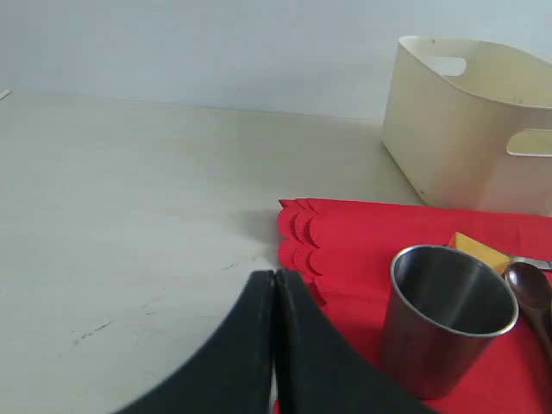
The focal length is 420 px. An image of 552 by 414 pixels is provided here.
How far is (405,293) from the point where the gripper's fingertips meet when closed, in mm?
183

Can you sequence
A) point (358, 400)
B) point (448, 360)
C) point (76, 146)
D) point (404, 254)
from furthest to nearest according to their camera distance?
point (76, 146) → point (404, 254) → point (448, 360) → point (358, 400)

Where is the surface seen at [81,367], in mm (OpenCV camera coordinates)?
(-125, 117, 279)

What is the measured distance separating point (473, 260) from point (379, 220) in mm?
146

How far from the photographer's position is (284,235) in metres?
0.410

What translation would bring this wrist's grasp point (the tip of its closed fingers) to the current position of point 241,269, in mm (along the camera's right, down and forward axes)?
(-30, 39, 247)

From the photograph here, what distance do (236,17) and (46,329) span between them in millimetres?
460

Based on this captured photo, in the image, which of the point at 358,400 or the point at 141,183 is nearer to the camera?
the point at 358,400

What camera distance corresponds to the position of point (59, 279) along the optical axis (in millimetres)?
340

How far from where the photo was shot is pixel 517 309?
9.00 inches

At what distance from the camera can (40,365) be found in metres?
0.278

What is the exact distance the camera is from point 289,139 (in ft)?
1.961

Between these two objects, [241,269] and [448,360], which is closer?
[448,360]

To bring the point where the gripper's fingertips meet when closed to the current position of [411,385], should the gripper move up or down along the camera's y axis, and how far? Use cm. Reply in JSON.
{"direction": "down", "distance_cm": 8.5}

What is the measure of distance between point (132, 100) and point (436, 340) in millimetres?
572

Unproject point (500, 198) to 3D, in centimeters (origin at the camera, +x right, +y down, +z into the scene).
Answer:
(22.7, 1.1, 43.1)

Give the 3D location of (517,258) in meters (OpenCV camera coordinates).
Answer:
(0.193, 0.056, 0.342)

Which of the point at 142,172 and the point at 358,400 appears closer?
the point at 358,400

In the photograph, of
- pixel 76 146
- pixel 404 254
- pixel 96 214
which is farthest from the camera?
pixel 76 146

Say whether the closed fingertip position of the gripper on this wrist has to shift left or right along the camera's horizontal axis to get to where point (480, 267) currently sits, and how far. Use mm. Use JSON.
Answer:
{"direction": "right", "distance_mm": 123}

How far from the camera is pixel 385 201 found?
1.583ft

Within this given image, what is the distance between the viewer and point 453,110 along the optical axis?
0.418 m

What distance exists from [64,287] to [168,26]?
0.404 meters

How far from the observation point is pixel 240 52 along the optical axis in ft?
2.038

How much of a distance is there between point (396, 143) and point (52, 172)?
41.2cm

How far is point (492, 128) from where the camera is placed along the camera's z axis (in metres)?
0.391

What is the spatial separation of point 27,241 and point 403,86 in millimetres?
438
